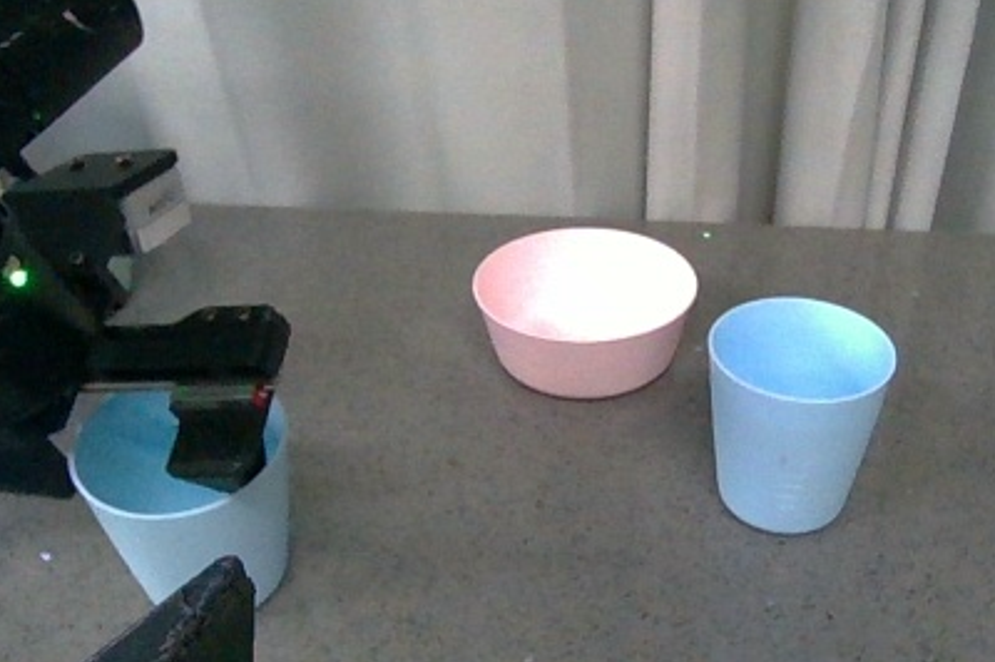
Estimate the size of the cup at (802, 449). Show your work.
Actual size ~ 10.3 cm
Endpoints: (802, 299), (802, 531)
Size in pixels = 531 - 299 = 232 px
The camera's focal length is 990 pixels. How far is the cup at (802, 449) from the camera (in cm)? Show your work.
Depth = focal length * actual size / size in pixels = 990 * 10.3 / 232 = 44.0 cm
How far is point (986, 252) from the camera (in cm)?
66.5
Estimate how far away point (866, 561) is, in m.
0.427
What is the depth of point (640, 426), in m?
0.505
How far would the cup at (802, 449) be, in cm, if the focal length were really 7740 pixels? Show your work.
Depth = focal length * actual size / size in pixels = 7740 * 10.3 / 232 = 343.6 cm
